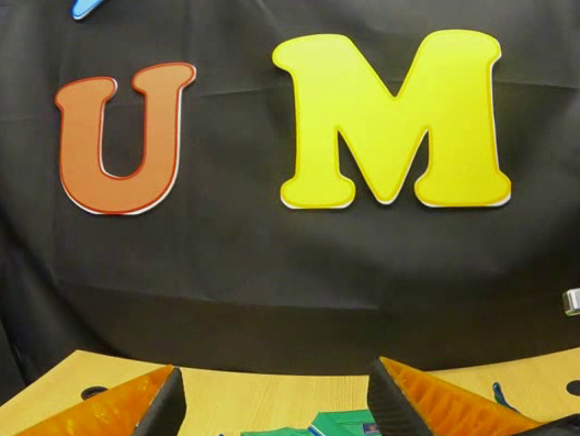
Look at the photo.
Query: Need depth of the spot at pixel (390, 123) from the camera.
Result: 0.445 meters
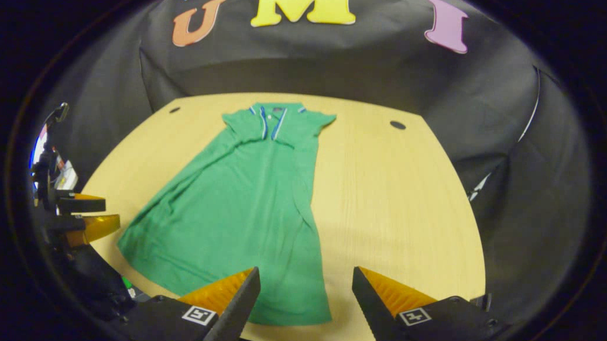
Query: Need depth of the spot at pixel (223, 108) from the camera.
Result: 0.578 meters
